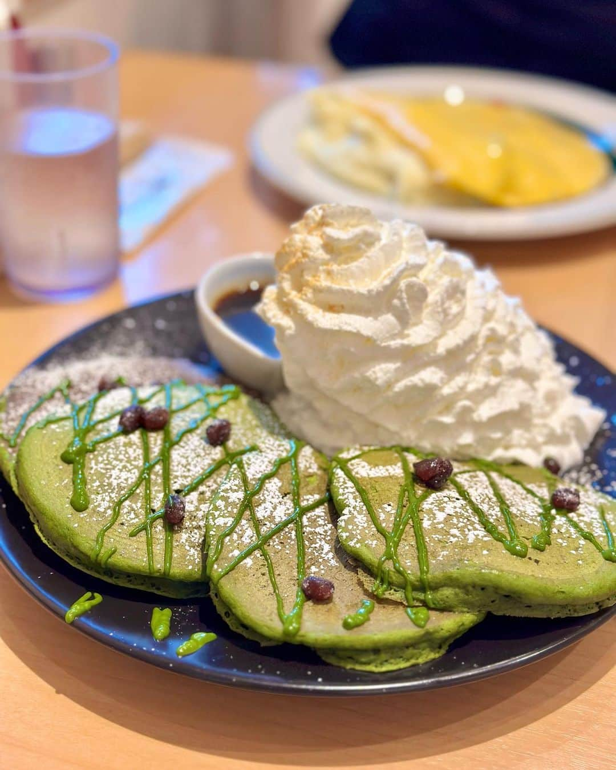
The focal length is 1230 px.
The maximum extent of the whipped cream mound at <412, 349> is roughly 14.3cm.
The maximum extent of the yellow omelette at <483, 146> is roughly 18.0cm.
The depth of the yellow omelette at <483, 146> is 74.5cm.
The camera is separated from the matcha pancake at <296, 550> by 43.0cm.
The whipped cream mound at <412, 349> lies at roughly 48.6cm from the camera.
